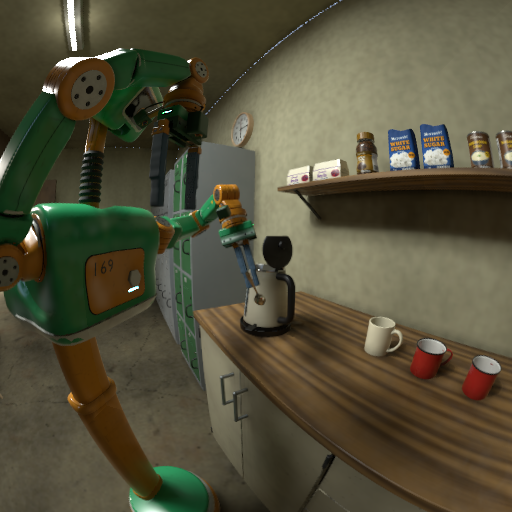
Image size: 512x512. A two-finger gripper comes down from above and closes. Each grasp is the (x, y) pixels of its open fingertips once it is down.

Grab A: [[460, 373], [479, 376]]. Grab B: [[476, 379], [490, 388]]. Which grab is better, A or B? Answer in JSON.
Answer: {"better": "A", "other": "finger_hits_object"}

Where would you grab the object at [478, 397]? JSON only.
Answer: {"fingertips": [[465, 372], [493, 387]]}

